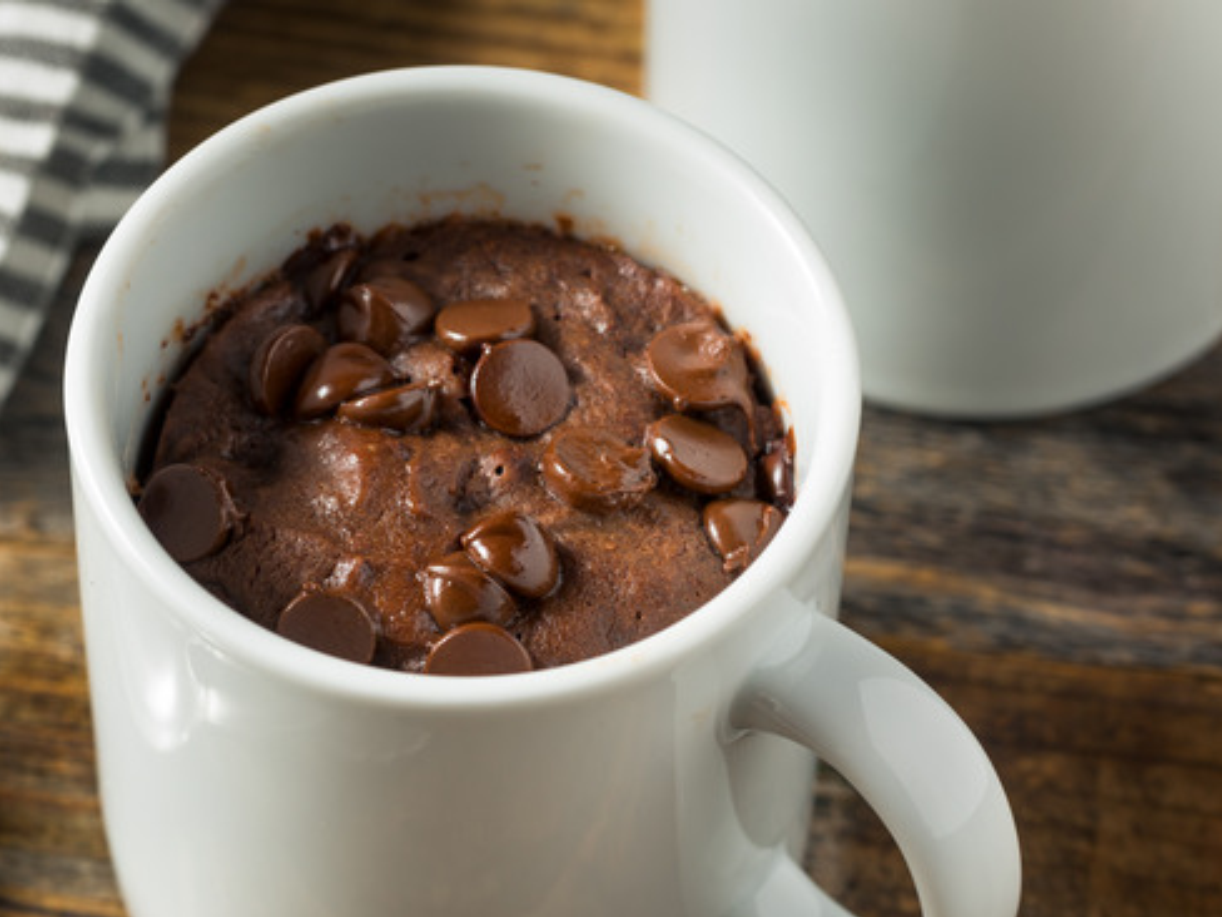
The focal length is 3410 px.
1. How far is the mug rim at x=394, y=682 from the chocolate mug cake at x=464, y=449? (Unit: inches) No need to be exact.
2 in.
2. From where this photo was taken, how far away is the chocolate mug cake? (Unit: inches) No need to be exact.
15 in.
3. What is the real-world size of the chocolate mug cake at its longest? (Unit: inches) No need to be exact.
3 in.
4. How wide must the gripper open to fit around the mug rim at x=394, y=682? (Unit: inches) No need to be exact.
3 in.
